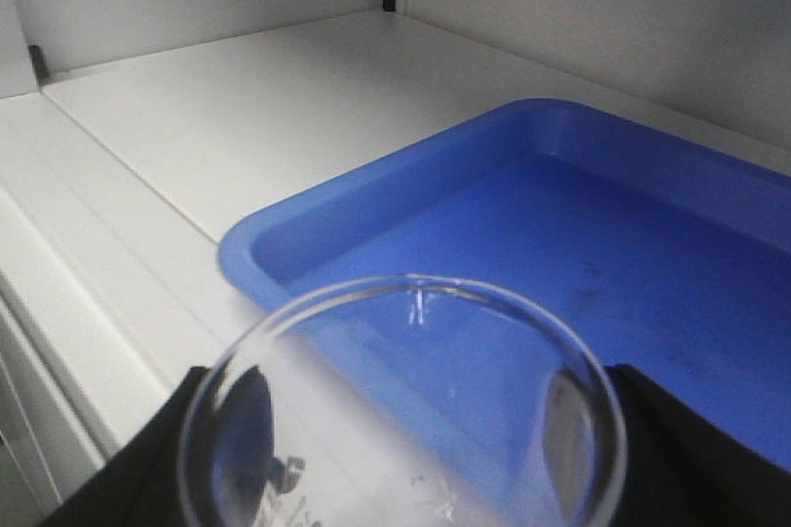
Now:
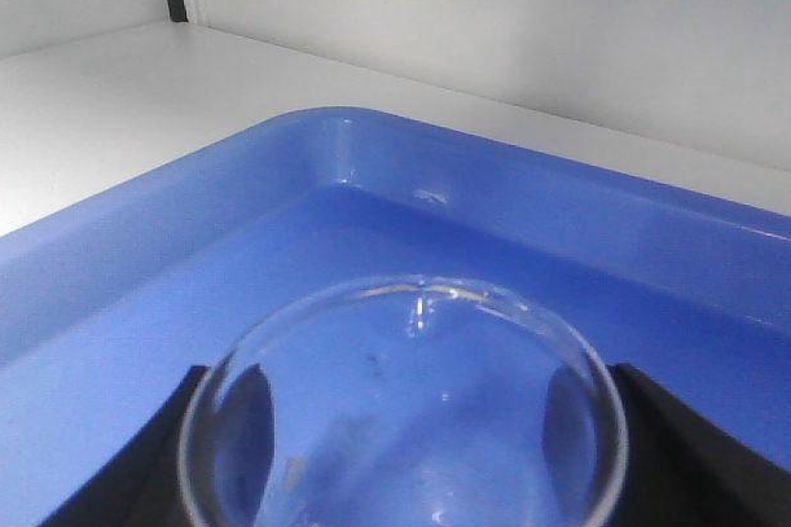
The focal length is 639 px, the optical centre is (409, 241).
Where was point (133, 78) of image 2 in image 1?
[371, 57]
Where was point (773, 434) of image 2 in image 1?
out of view
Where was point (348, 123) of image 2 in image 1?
[566, 113]
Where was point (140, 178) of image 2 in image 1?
[443, 136]
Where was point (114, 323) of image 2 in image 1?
[425, 226]
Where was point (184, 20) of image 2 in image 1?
[392, 10]
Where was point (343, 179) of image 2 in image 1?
[552, 152]
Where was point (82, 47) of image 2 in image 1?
[322, 27]
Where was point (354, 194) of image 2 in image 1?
[559, 164]
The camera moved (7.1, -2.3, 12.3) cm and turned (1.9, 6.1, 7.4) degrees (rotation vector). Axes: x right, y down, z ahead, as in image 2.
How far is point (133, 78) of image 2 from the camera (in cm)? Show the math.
Match in image 1: (371, 57)
Lens distortion: small
With the camera's turn undone = (371, 57) rotated by (-1.9, -6.1, -7.4) degrees = (281, 88)
Disparity in x = 281 − 133 = 148 px
Pixels from centre = 281 − 409 = -128 px
Depth = (focal length × move right − pixels from centre × move ahead) ÷ disparity = (639 × 7.1 − (-128) × 12.3) ÷ 148 = (4536.9 − (-1574.4)) ÷ 148 = 6111.3 ÷ 148 = 41.3 cm
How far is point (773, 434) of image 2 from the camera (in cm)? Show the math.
Match in image 1: out of view, so can't triangulate
Depth by eye ≈ 19.6 cm
